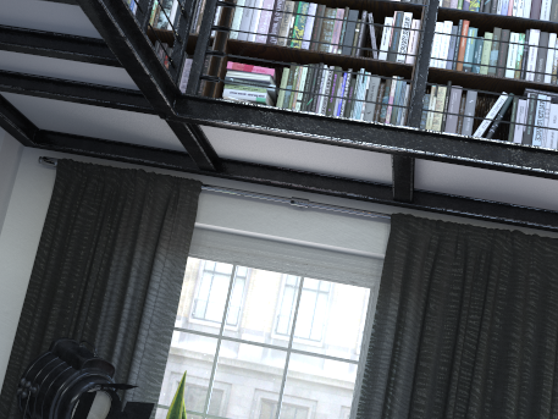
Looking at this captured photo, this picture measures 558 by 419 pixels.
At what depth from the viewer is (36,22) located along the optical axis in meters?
3.53

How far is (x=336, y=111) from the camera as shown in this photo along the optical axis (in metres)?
4.72

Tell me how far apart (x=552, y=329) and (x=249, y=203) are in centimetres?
142

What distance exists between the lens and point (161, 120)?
4.46m

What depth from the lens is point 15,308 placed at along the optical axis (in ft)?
16.2

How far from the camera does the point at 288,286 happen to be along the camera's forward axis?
4.98 meters

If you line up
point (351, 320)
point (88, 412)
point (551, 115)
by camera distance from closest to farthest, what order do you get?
point (88, 412) → point (551, 115) → point (351, 320)

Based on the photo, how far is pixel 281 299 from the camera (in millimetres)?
4968

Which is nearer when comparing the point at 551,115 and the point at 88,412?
the point at 88,412

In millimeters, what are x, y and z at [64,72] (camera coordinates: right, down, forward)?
(-810, -515, 4048)

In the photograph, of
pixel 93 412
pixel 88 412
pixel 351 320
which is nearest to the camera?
pixel 88 412

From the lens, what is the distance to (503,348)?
4.57 m

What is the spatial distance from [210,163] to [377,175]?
735mm

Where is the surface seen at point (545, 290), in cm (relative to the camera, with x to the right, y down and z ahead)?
(112, 33, 460)

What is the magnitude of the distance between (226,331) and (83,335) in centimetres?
64

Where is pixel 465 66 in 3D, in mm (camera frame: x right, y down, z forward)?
(817, -623, 4690)

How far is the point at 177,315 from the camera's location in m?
5.01

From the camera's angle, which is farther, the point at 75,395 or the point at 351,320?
the point at 351,320

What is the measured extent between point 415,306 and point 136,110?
147cm

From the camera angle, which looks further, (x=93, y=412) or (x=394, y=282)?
(x=394, y=282)

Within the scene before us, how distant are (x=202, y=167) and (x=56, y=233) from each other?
710 millimetres

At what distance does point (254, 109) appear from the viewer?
405 cm

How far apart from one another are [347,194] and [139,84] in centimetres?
138
